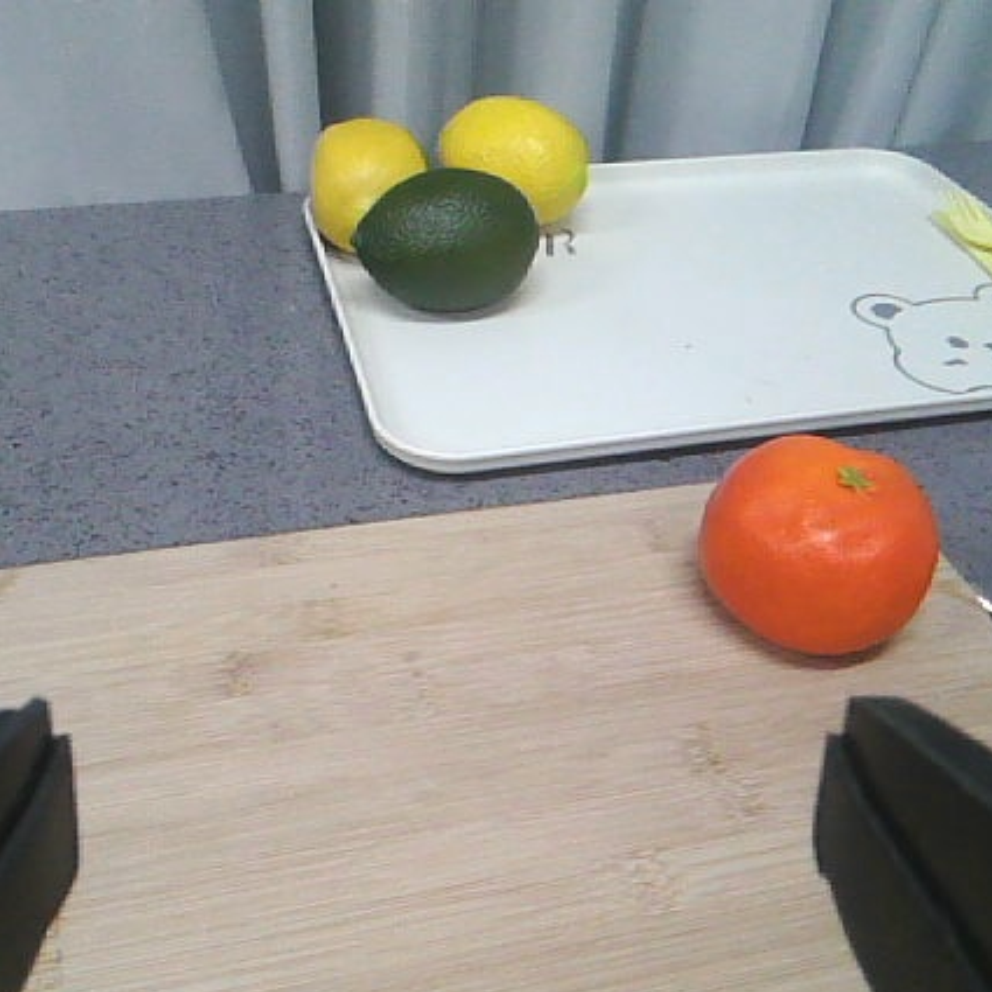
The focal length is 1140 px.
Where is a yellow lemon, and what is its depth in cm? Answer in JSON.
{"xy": [517, 138], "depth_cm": 57.7}
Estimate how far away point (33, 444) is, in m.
0.46
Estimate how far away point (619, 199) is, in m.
0.66
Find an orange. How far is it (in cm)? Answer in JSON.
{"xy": [815, 549], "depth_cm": 34.1}
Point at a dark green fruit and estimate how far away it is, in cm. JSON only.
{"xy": [449, 239], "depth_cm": 50.7}
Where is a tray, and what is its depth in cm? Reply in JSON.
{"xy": [734, 297], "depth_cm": 57.1}
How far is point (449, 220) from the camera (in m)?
0.51
